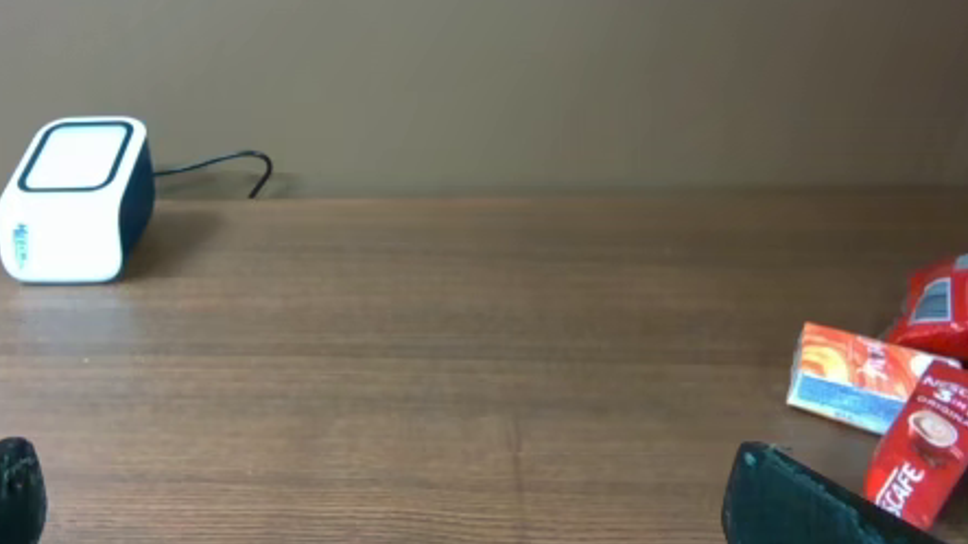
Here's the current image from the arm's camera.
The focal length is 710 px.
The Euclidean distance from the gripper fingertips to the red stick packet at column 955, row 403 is 359 mm.
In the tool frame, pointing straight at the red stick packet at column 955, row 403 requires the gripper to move down.
